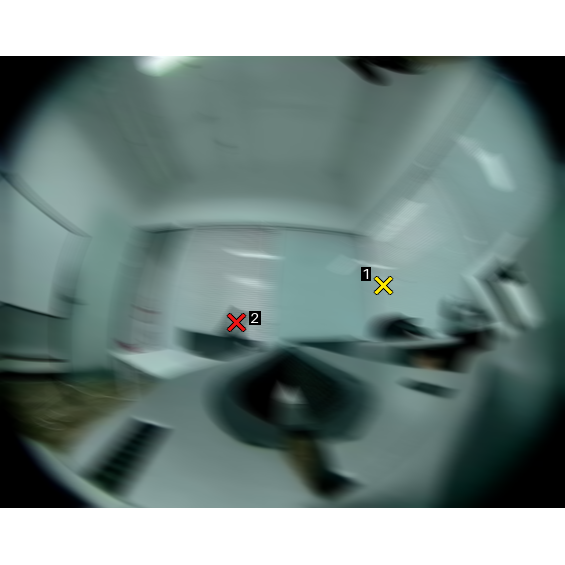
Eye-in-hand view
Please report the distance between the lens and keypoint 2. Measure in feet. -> ~2.9 feet.
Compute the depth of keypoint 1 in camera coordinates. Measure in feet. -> ~4.3 feet.
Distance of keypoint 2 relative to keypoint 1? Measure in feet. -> ~5.1 feet.
